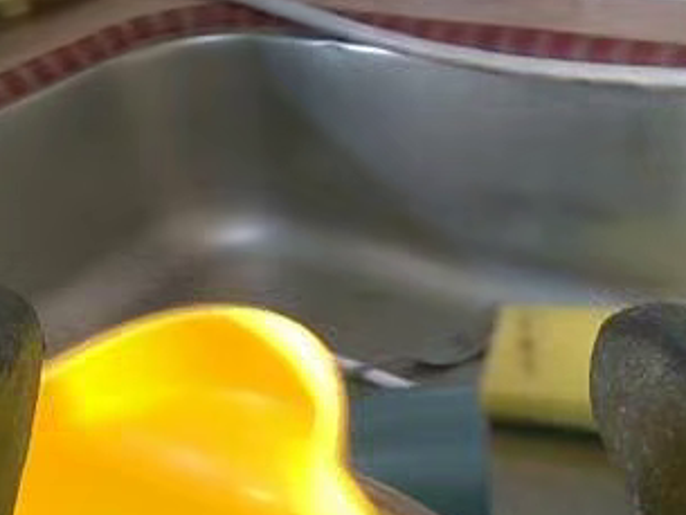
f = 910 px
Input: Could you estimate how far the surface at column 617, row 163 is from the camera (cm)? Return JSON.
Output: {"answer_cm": 42.7}
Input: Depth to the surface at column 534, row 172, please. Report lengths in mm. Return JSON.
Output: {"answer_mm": 457}
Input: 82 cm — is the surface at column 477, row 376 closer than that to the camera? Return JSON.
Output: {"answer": true}
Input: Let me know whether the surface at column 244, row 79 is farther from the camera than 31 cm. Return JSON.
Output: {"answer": true}
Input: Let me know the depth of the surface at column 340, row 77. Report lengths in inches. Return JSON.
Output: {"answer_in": 19.7}
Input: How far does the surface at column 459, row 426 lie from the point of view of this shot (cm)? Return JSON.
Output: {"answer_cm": 33.3}
